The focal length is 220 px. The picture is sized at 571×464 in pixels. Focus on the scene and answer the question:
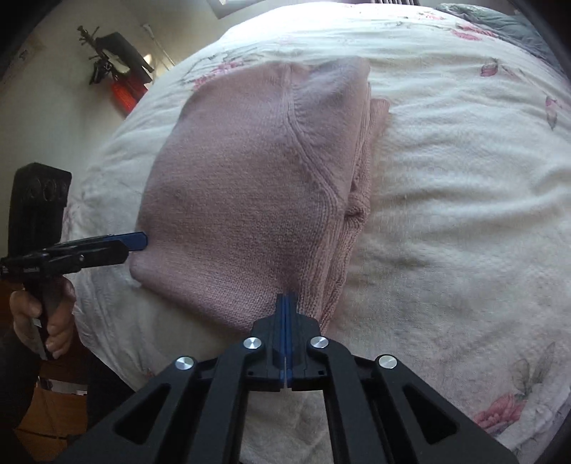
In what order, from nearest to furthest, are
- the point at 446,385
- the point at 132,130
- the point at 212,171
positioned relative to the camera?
the point at 446,385 < the point at 212,171 < the point at 132,130

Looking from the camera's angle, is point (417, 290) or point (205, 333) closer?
point (417, 290)

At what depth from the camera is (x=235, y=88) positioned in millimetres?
164

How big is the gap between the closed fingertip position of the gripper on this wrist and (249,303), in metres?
0.025

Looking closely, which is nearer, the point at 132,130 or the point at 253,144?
the point at 253,144

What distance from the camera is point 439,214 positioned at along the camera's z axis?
130mm

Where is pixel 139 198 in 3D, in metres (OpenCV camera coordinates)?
(-0.205, -0.063, 0.251)

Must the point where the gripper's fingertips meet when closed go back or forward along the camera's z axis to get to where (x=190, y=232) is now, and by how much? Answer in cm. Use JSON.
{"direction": "forward", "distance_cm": 2.6}

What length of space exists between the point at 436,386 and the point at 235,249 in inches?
6.57

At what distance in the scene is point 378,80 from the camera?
214 millimetres

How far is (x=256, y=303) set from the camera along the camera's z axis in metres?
0.132

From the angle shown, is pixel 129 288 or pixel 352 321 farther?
pixel 129 288

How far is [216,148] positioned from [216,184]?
1.23 inches

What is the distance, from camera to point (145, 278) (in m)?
0.172

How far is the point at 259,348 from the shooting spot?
3.03 inches

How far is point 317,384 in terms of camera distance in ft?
0.222

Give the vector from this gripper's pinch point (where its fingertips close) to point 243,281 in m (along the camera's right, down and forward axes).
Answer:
(-0.029, -0.013, 0.009)

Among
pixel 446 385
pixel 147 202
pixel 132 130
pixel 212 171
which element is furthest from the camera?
pixel 132 130

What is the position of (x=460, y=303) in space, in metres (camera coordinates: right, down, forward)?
(0.114, 0.039, 0.105)

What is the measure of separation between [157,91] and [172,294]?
2.199 ft

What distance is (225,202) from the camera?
0.476 feet

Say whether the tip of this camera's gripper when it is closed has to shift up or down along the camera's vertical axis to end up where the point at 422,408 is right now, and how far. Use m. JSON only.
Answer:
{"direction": "down", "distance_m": 0.017}

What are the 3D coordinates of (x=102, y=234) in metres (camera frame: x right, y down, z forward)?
(-0.319, -0.016, 0.281)

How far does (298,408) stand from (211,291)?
109mm

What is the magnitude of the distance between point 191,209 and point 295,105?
110 millimetres

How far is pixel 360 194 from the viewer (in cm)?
14.6

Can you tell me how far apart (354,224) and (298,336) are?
87 mm
